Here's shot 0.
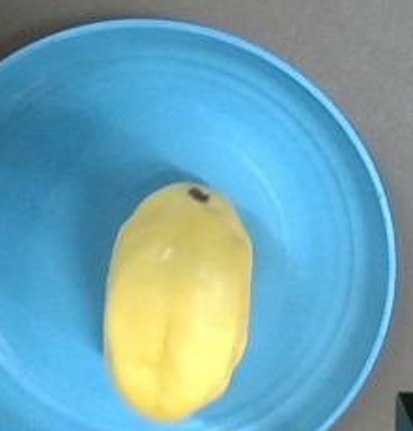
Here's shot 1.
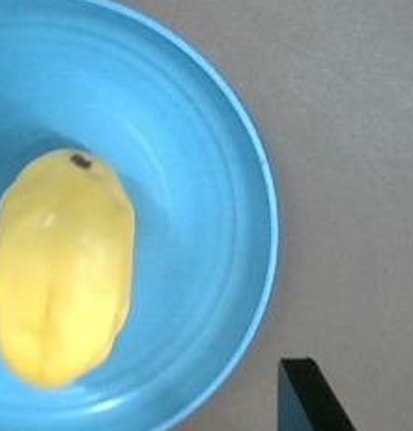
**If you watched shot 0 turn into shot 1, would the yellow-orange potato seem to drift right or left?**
left

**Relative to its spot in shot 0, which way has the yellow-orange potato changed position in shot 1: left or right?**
left

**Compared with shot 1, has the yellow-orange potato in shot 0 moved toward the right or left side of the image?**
right

